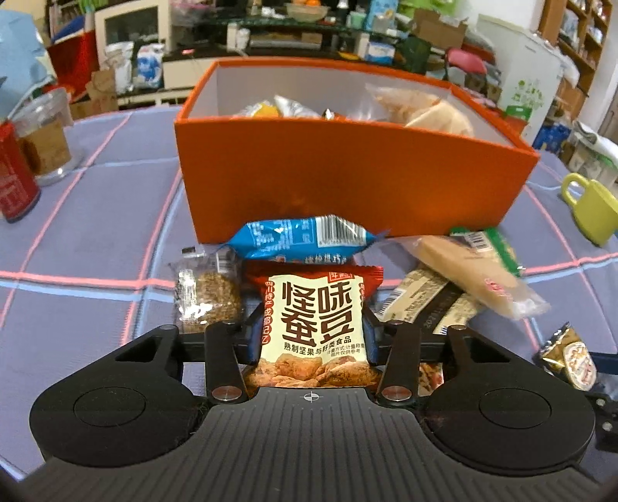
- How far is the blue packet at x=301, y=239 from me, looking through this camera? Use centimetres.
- ~15 centimetres
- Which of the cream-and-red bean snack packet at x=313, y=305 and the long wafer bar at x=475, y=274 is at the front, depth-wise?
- the cream-and-red bean snack packet
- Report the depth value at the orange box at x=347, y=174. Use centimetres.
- ~18 centimetres
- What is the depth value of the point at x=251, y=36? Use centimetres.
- ~118 centimetres
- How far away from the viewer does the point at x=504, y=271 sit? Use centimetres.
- ~17 centimetres
